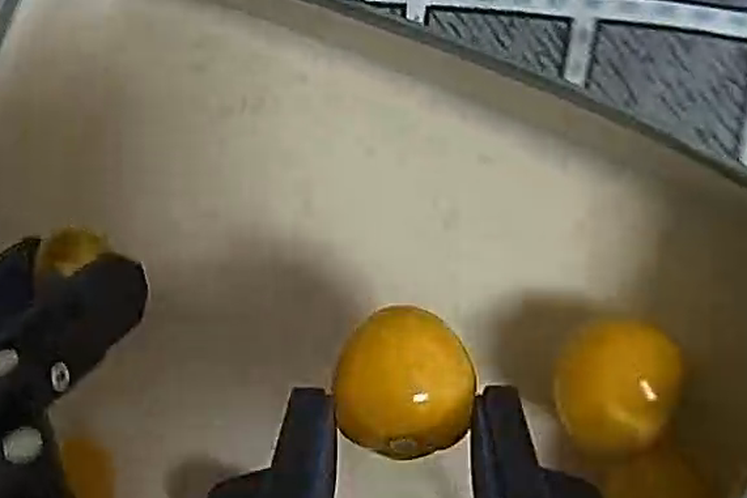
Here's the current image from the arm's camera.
The small glossy yellow round fruit near (406, 373) is the target; the vertical direction the shallow cream tray near (297, 161) needs to travel in the image is down.
Against the small glossy yellow round fruit near (406, 373), in depth from the camera, the shallow cream tray near (297, 161) is farther.
